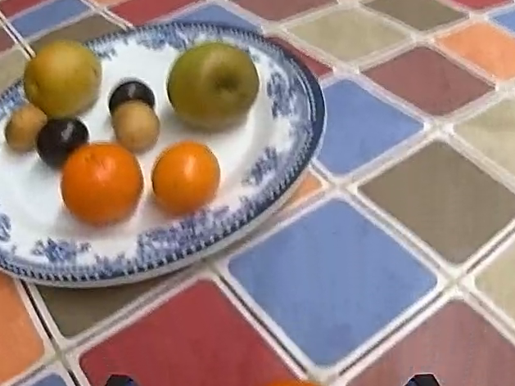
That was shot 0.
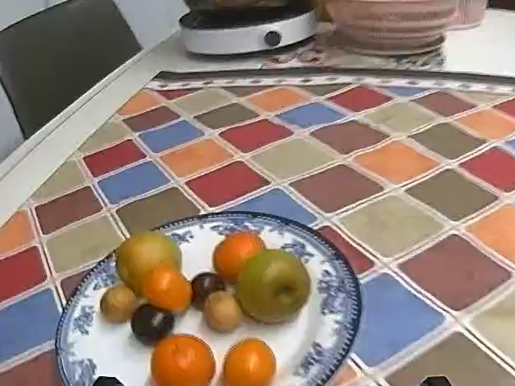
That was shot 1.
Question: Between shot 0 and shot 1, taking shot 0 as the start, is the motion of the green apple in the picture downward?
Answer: yes

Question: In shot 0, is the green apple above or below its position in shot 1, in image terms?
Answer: above

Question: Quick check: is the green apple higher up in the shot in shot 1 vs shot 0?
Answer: no

